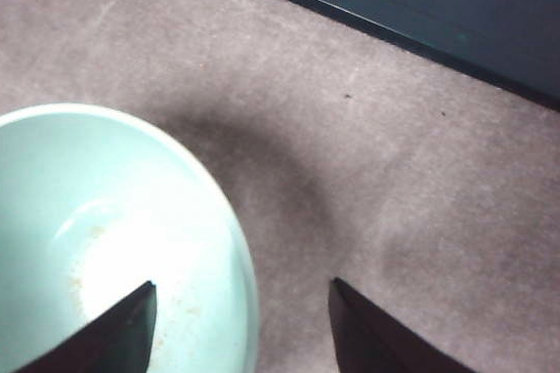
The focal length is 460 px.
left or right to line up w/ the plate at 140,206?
left
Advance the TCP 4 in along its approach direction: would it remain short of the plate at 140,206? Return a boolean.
false
